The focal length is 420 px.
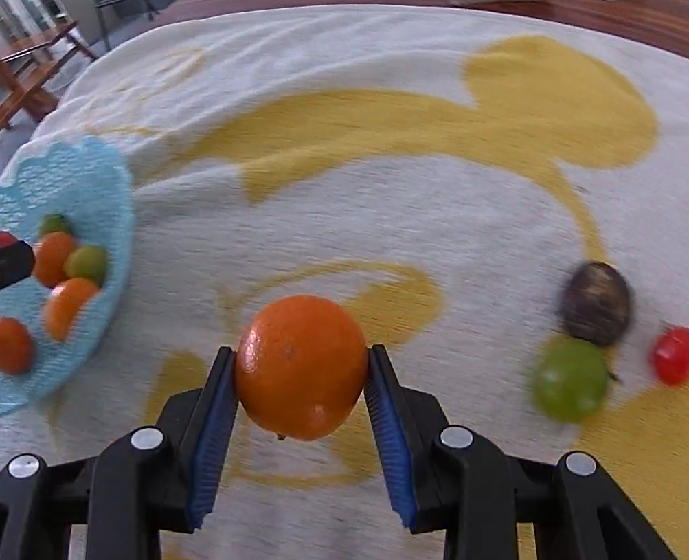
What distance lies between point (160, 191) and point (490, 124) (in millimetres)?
228

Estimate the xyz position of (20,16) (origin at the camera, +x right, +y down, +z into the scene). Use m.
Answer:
(-2.950, -2.407, 2.459)

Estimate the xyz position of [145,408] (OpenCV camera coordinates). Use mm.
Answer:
(-103, 70, 199)

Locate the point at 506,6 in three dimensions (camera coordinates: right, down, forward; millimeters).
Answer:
(167, -262, 330)

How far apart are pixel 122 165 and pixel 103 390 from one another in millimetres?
136

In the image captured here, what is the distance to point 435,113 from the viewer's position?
264 mm

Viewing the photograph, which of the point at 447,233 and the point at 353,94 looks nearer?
the point at 447,233

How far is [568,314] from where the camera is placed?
0.559 ft

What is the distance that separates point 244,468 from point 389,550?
0.075 m

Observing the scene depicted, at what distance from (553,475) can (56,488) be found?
0.317 ft

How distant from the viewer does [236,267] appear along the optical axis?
0.233m

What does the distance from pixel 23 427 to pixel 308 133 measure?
10.96 inches

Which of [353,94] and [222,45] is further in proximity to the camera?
[222,45]

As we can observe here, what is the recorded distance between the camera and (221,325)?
0.216 m

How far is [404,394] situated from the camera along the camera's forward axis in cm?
9.6

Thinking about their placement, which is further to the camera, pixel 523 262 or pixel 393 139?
pixel 393 139

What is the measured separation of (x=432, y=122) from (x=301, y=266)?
129 millimetres

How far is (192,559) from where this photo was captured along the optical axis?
0.156 metres

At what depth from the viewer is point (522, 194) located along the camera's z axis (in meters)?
0.220

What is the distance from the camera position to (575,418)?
0.145 meters

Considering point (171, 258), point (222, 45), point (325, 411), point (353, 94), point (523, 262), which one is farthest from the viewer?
point (222, 45)

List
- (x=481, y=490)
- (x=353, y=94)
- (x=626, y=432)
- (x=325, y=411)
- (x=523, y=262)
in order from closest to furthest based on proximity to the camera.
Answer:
(x=481, y=490) → (x=325, y=411) → (x=626, y=432) → (x=523, y=262) → (x=353, y=94)

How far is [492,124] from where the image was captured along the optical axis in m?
0.249
